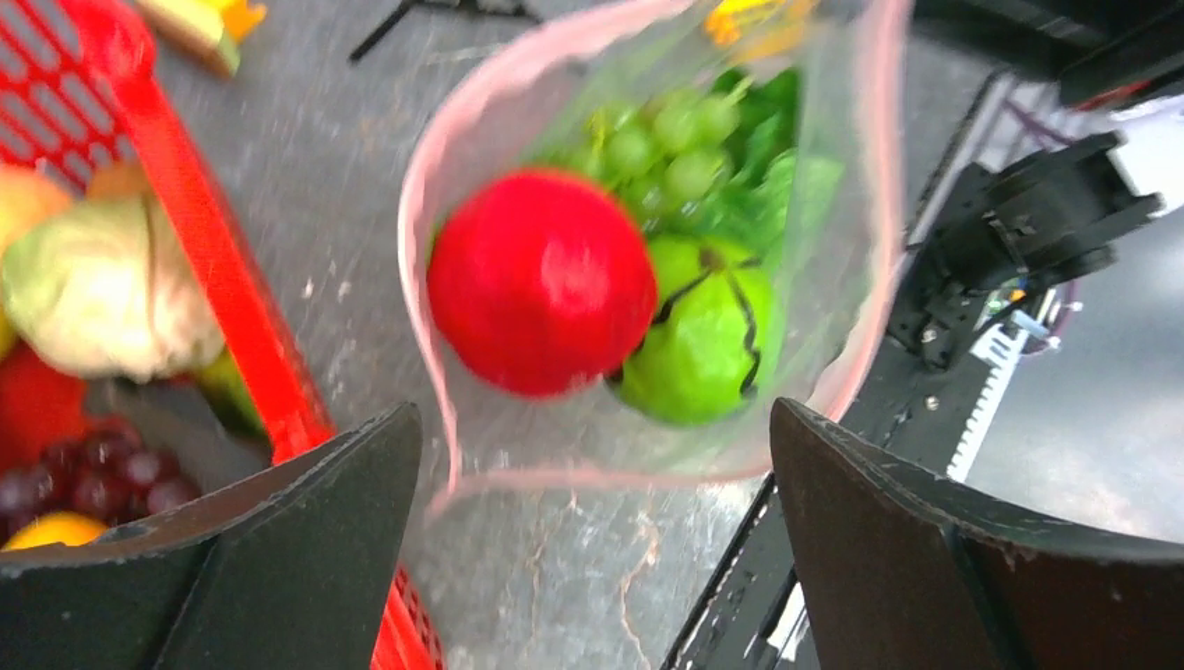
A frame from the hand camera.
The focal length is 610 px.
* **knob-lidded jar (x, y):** can't see any knob-lidded jar
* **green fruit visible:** yes
